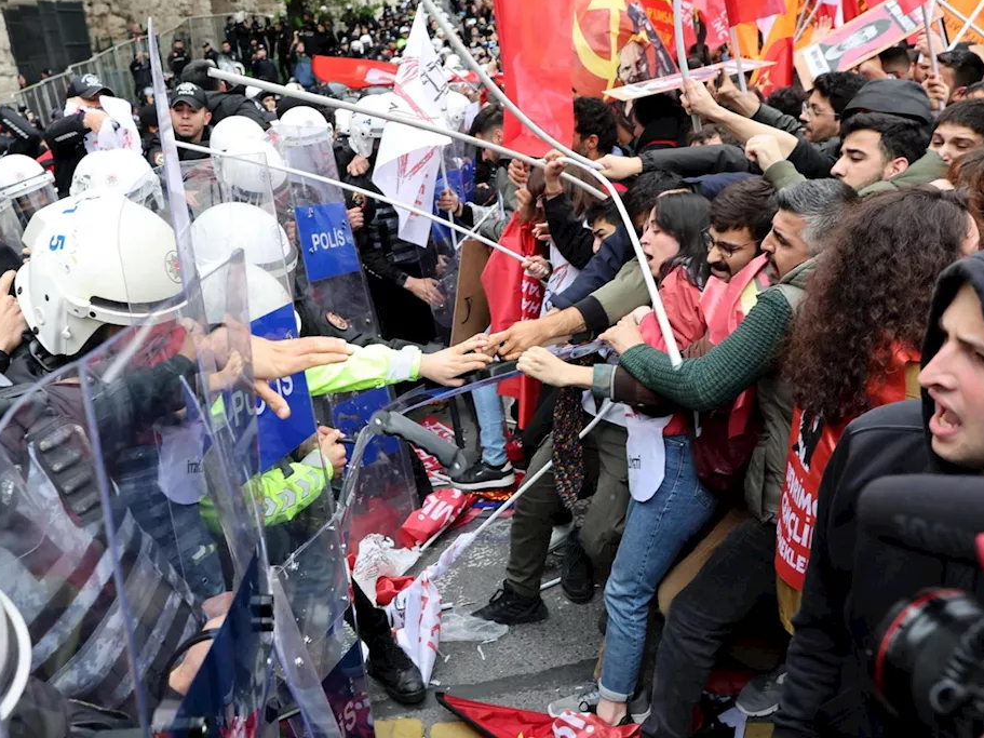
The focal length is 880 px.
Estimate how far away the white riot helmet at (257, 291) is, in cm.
156.4
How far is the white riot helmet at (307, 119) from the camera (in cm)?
677.5
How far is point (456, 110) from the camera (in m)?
7.699
